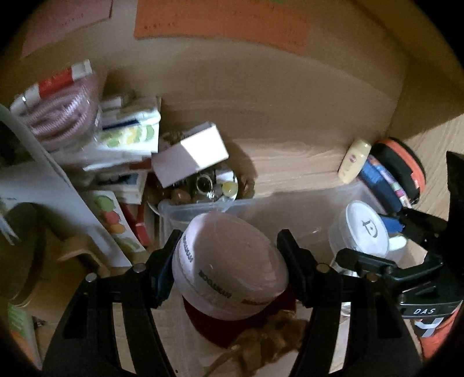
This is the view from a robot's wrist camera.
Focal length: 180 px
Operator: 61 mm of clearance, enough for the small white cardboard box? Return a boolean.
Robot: True
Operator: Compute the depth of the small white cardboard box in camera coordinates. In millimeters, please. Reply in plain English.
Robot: From the look of it, the small white cardboard box is 158 mm from the camera.
